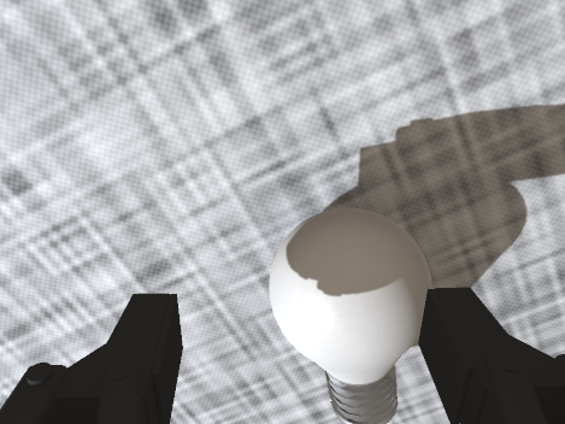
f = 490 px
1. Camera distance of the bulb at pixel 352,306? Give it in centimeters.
13.9 centimetres.
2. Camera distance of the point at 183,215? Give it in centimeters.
17.7 centimetres.
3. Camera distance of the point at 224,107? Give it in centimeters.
15.7 centimetres.
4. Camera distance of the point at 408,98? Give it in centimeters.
16.0 centimetres.
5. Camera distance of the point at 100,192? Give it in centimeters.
17.0 centimetres.
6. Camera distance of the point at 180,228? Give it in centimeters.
17.9 centimetres.
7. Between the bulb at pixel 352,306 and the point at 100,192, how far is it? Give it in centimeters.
9.4 centimetres.
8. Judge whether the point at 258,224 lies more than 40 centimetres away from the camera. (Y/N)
N.
